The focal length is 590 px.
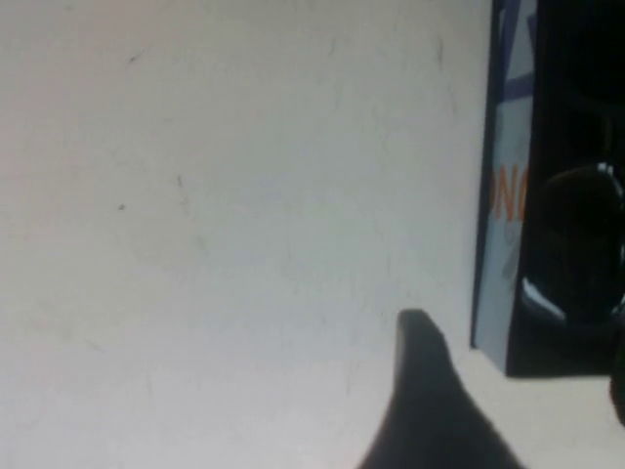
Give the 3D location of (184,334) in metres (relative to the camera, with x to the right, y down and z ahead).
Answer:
(-0.048, 0.038, 0.237)

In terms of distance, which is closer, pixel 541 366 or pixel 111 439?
pixel 541 366

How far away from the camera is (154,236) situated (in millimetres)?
231

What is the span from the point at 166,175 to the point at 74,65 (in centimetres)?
5.1

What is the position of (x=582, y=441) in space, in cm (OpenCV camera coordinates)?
(11.7, 8.4, 24.9)

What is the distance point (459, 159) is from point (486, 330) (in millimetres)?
67

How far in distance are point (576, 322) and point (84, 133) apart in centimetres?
19.1

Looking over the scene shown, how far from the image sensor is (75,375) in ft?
0.781

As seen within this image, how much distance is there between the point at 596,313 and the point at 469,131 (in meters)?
0.081

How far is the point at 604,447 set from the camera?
250mm

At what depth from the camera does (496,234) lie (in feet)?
0.727

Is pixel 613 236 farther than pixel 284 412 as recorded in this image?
No

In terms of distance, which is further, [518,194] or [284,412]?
[284,412]

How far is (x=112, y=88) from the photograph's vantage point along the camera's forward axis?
22.2 centimetres

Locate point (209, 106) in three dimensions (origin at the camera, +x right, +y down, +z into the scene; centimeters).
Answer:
(-3.6, -5.1, 22.4)

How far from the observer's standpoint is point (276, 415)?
0.244 metres

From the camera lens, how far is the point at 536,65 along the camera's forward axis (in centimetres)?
19.6

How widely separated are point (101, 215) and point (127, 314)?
40mm

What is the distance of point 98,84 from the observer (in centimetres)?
22.1

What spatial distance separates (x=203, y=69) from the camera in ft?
0.728

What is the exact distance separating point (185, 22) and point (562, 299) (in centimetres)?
16.8
